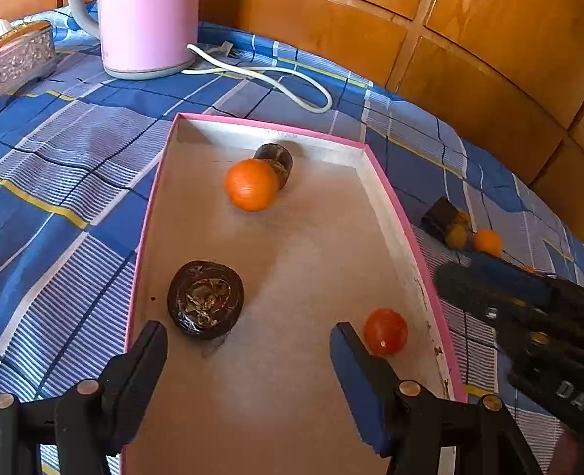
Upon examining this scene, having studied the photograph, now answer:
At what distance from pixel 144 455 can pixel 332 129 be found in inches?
14.30

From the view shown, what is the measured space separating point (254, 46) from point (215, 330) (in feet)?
1.610

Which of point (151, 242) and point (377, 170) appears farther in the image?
point (377, 170)

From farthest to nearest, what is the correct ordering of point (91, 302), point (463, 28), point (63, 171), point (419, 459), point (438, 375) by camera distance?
point (463, 28)
point (63, 171)
point (438, 375)
point (91, 302)
point (419, 459)

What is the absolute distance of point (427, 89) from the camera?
1.526ft

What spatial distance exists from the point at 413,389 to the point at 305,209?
186 millimetres

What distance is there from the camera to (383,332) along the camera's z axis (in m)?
0.173

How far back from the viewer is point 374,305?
208mm

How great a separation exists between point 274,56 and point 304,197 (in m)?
0.350

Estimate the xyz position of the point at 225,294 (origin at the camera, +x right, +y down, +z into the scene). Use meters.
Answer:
(-0.034, 0.030, 0.155)

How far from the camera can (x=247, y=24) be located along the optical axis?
0.441 metres

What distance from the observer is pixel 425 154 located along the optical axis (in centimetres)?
40.1

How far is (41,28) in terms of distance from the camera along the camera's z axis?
0.253m

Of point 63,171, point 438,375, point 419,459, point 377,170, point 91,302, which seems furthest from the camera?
point 377,170

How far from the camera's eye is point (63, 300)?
0.467 ft

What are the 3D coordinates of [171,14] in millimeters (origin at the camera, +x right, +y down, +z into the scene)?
(-142, -291, 293)

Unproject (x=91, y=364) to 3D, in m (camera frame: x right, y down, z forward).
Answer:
(-0.108, 0.070, 0.130)

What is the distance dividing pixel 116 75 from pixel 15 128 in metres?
0.160

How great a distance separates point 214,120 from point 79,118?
0.165m

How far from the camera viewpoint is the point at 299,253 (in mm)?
217

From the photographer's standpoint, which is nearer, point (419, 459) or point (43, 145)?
point (419, 459)

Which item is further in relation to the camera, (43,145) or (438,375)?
(43,145)

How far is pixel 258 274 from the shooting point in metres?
0.195
